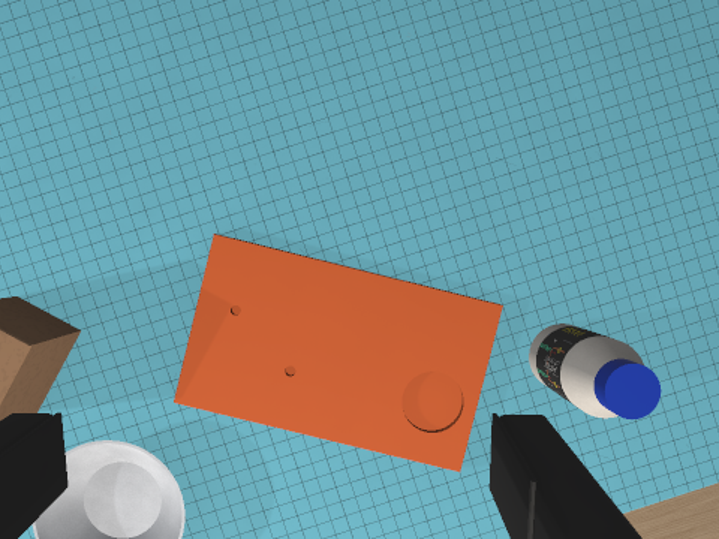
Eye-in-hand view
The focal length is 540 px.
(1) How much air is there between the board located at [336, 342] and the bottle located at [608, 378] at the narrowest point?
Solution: around 3 cm
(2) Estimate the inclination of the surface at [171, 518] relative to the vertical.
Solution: around 44 deg
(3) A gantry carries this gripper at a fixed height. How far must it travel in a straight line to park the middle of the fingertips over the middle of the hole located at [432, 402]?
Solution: around 9 cm
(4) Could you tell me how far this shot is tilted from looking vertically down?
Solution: around 2 deg
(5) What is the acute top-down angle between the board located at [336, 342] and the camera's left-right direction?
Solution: around 14 deg
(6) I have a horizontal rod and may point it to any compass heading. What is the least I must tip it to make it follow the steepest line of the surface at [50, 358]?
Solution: around 90 deg
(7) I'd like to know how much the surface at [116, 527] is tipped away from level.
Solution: around 0 deg
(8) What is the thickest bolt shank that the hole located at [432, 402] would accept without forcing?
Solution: around 4 cm
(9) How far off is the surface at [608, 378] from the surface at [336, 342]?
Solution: around 17 cm
